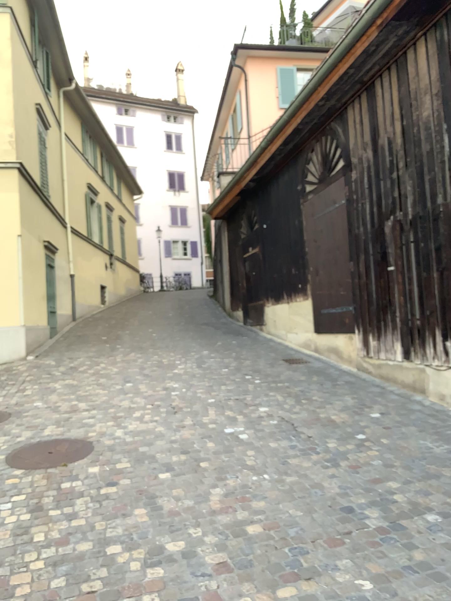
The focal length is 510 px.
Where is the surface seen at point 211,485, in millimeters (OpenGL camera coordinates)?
(-108, -1351, -3652)

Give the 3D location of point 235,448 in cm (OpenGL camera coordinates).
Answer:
(7, -130, -441)

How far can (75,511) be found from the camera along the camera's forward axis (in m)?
3.32

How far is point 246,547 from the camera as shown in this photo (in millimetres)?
2828

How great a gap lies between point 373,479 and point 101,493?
1961mm

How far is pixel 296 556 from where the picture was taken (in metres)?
2.72

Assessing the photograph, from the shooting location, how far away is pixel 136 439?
4773 millimetres

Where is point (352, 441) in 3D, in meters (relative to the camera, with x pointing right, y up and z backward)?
(1.12, -1.27, -4.50)

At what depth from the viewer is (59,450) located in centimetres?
449

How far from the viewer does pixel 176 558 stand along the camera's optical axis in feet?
9.02

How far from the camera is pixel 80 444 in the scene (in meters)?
4.66

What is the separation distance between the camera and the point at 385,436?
4594 mm

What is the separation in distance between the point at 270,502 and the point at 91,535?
3.76ft

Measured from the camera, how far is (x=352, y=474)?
3.77 m
